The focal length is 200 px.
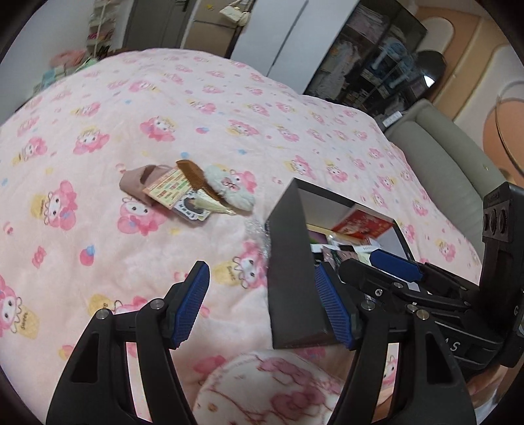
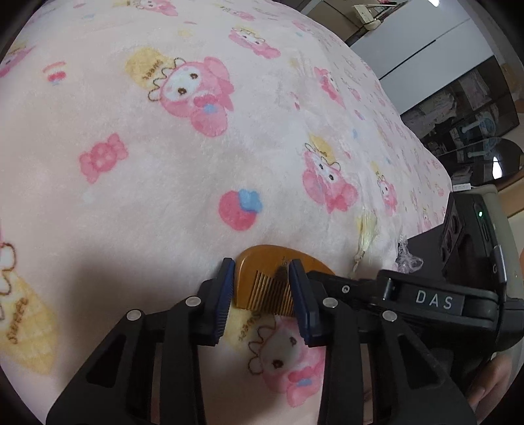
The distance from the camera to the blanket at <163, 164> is 11 cm.
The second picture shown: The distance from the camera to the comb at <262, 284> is 12 cm.
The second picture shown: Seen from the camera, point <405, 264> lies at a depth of 25 cm.
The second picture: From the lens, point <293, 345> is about 12 cm away.
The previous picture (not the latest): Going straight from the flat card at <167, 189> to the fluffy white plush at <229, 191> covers 10 cm.
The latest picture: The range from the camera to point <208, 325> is 7 cm.
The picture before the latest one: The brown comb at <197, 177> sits 36 cm from the camera.
